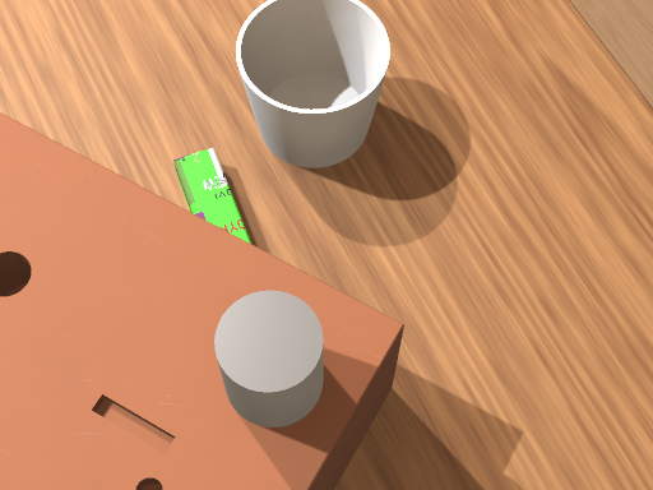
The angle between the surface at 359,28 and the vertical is 6 degrees.
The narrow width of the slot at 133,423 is 0.006 m.
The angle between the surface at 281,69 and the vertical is 8 degrees.
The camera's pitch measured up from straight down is 26 degrees.
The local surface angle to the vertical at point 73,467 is 90 degrees.
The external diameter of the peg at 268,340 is 0.034 m.
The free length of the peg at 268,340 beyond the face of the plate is 0.038 m.
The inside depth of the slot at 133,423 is 0.005 m.
